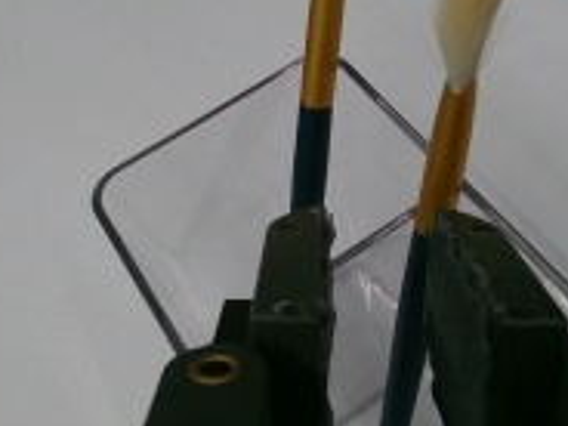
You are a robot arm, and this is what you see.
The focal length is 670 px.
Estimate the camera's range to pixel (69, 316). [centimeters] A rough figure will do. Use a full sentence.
The camera sees pixel (69, 316) at a depth of 24 centimeters.
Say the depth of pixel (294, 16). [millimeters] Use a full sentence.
Relative to the camera, pixel (294, 16) sits at a depth of 302 millimeters.
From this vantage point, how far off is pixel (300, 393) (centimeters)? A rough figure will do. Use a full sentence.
From the viewpoint of this photo, pixel (300, 393) is 7 centimeters away.
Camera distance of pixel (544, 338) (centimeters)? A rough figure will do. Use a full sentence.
Pixel (544, 338) lies at roughly 7 centimeters from the camera.
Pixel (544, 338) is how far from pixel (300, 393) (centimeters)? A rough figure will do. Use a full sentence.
Pixel (544, 338) lies at a distance from pixel (300, 393) of about 3 centimeters.
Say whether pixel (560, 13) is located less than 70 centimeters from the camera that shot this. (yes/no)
yes
